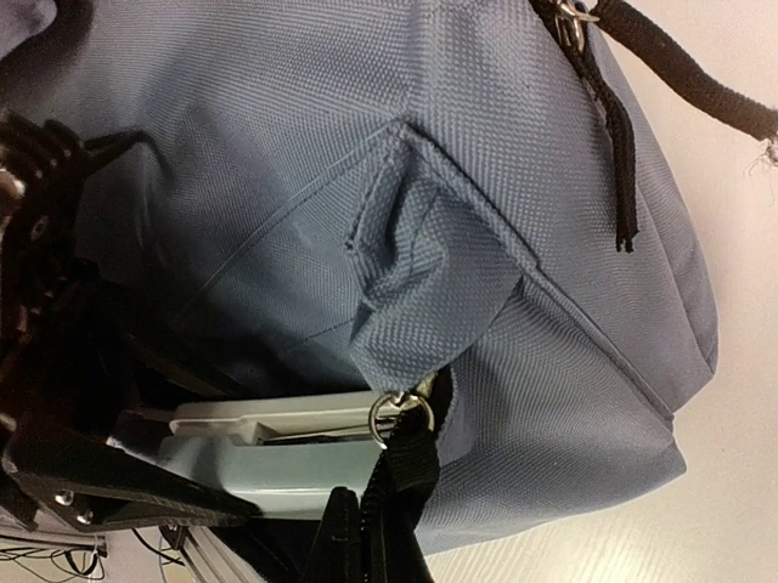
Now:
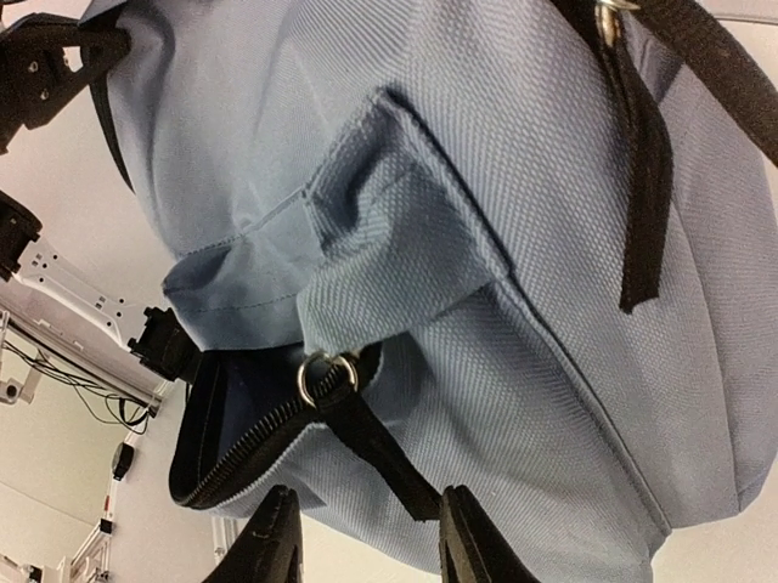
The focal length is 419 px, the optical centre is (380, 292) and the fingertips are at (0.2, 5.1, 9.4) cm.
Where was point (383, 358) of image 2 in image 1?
[455, 381]
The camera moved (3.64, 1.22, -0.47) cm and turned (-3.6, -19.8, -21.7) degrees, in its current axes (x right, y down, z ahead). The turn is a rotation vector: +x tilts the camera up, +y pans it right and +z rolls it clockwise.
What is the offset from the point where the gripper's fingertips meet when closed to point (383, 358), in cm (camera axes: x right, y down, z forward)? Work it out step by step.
Same point in image 1: (455, 381)
Lens distortion: small
Without the rotation = (455, 381) rotated by (3.6, 19.8, 21.7) degrees = (575, 415)
Shift in x = 575 - 383 = 192 px
Pixels from centre = 575 - 380 = 195 px
Depth = (focal length × move right - pixels from centre × move ahead) / shift = (419 × 3.64 - 195 × (-0.47)) / 192 = (1525.16 - (-91.65)) / 192 = 1616.81 / 192 = 8.4 cm
Right of the camera = (x - centre x) × depth / focal length = (383 - 380) × 8.4 / 419 = 0.1 cm
Down from the camera = (y - centre y) × depth / focal length = (358 - 292) × 8.4 / 419 = 1.3 cm
Offset = (right, down, depth) - fingertips = (0.1, 1.3, 8.4) - (0.2, 5.1, 9.4) = (-0.1, -3.8, -1.0) cm
Would closing now pinch that exact spot? no
